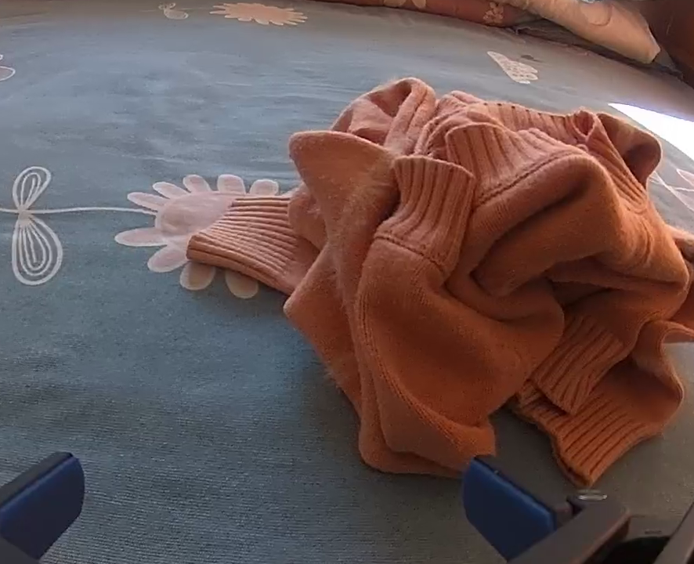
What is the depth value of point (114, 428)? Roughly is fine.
The depth is 24cm.
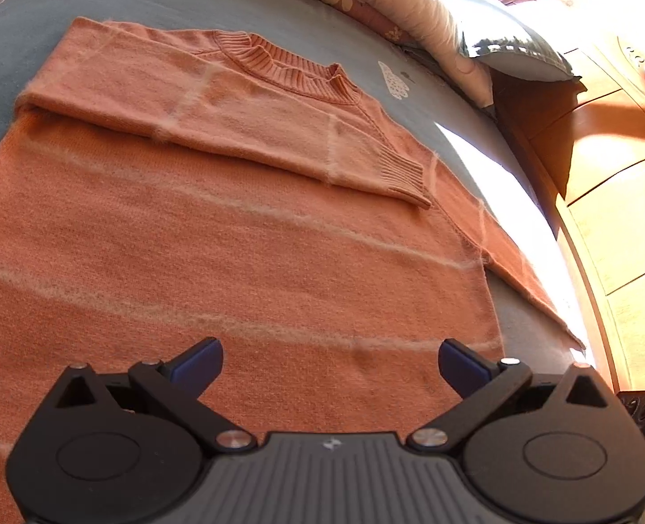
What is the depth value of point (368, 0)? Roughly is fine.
The depth is 62cm.
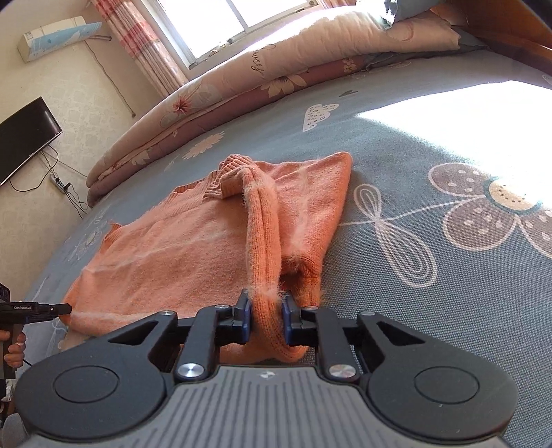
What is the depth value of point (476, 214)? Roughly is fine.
The depth is 14cm.
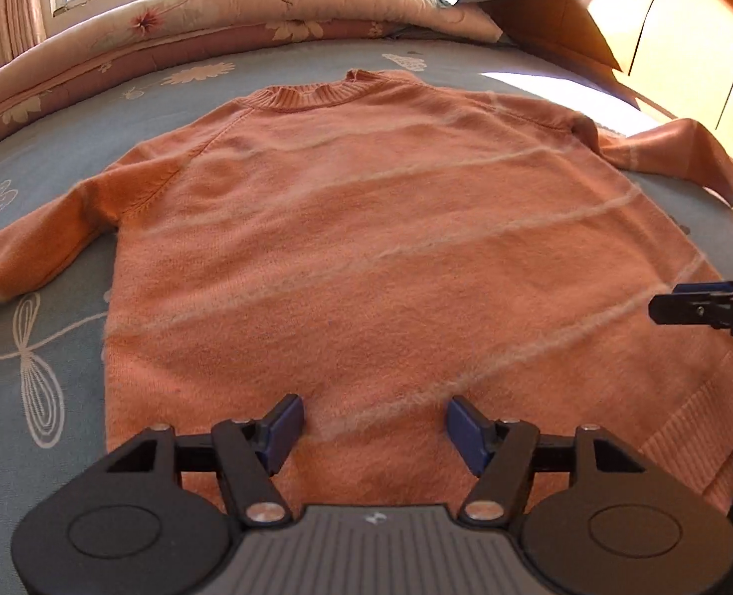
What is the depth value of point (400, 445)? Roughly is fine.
The depth is 15cm.
